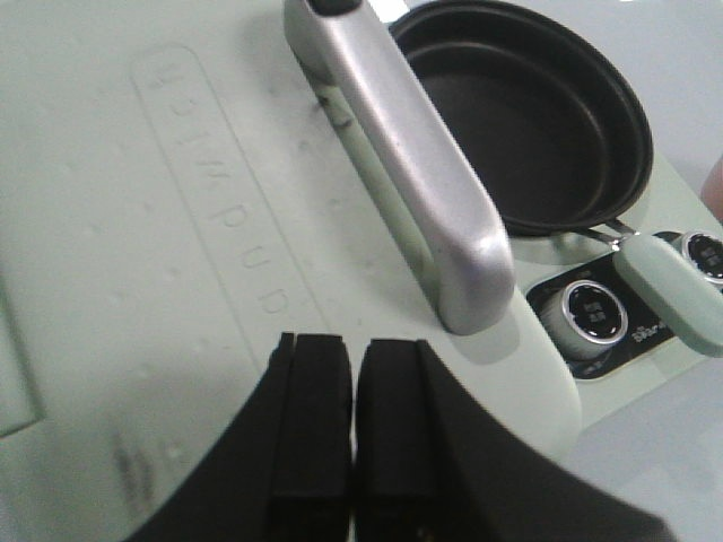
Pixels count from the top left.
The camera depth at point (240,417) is 8 centimetres.
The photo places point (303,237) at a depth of 21 centimetres.
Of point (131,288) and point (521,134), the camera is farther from point (521,134).
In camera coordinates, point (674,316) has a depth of 25 centimetres.
